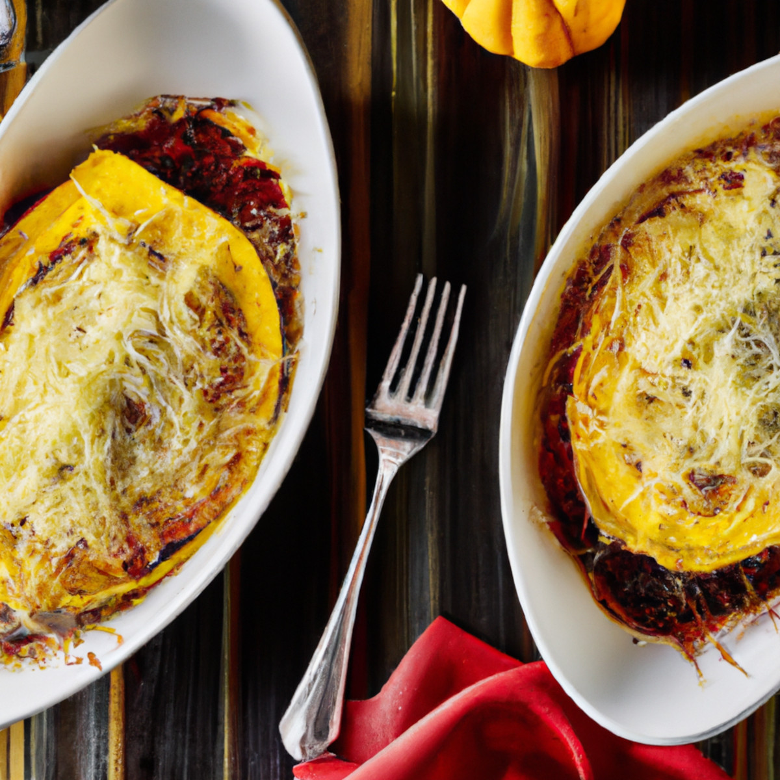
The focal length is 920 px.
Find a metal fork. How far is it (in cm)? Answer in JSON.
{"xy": [396, 447], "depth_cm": 35.5}
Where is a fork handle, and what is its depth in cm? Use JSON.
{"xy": [335, 642], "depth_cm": 35.6}
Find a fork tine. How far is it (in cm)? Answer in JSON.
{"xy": [448, 356], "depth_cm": 35.2}
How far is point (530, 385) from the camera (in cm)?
33.2
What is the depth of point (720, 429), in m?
0.31
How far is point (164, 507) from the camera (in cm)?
34.2
